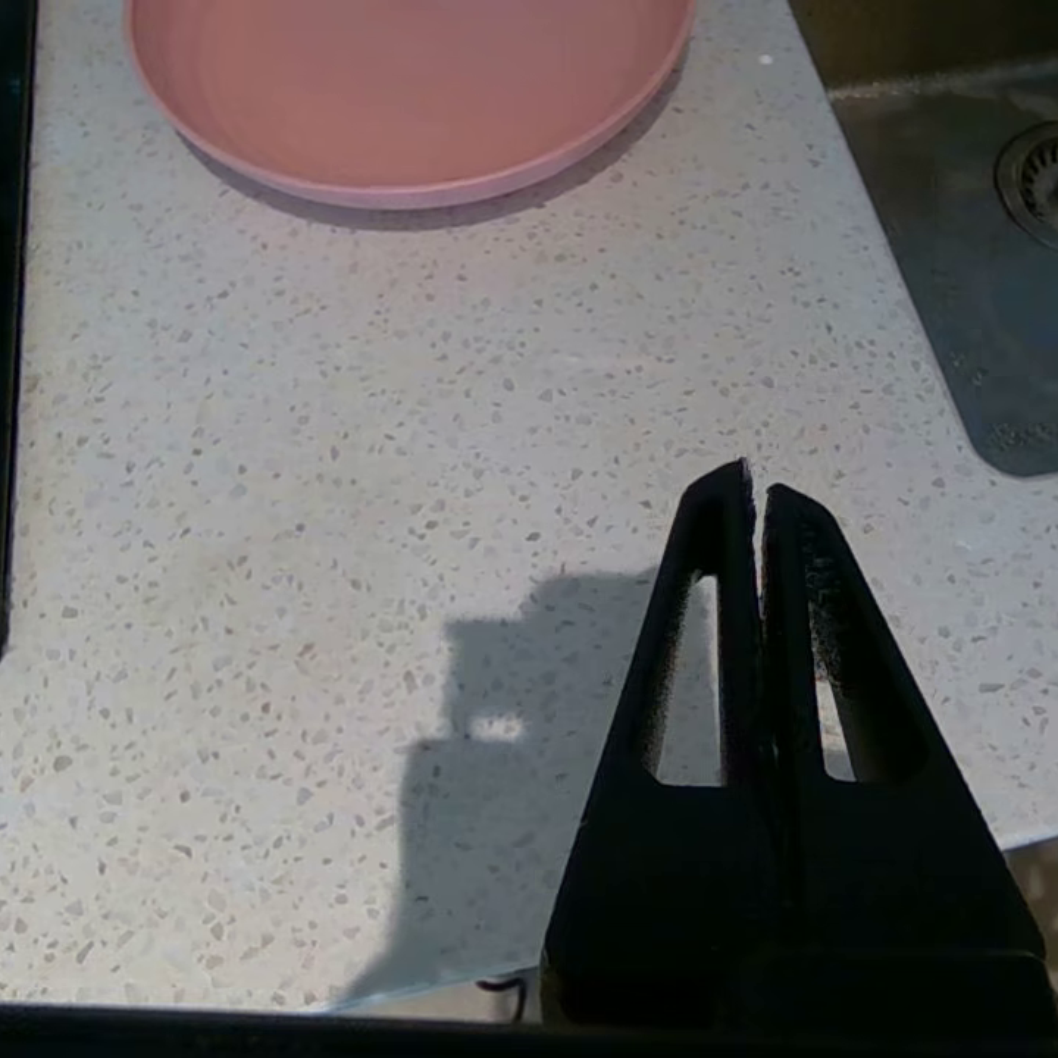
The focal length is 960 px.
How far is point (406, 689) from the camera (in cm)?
26.1
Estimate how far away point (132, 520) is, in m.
0.28
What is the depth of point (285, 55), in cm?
35.7
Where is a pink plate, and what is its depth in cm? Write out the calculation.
Pixel: (388, 105)
Edge pixels: (159, 104), (645, 104)
Apparent size = 645 - 159 = 486 px
Real size ≈ 15.9 cm
Distance from the camera = focal length * real size / apparent size = 960 * 15.9 / 486 = 31.4 cm
